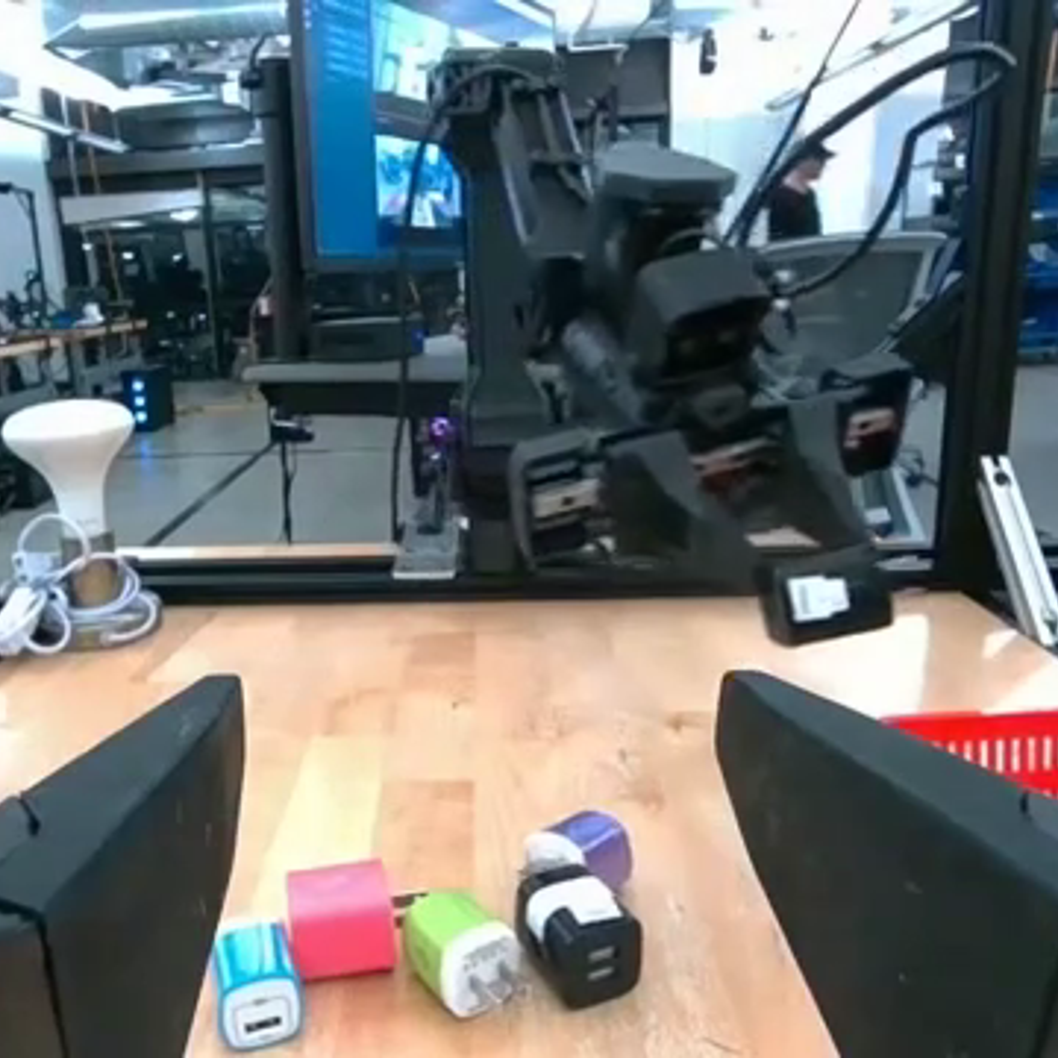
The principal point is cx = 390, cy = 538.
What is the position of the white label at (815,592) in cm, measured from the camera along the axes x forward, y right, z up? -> (36.0, 16.1, -2.0)
